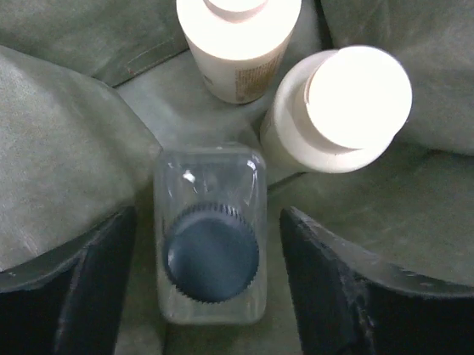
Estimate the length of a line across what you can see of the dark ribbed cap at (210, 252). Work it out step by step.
Real size ≈ 3.3 cm
Opposite edges: (175, 284), (246, 222)
Size in pixels = √((246 - 175)² + (284 - 222)²) = 94 px
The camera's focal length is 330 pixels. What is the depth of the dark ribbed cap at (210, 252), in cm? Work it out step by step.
Distance from the camera = focal length × real size / size in pixels = 330 × 3.3 / 94 = 11.6 cm
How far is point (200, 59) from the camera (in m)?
0.205
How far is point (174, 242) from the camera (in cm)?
11.6
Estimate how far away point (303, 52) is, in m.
0.293
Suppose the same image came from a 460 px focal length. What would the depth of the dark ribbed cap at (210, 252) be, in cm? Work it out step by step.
Distance from the camera = focal length × real size / size in pixels = 460 × 3.3 / 94 = 16.1 cm
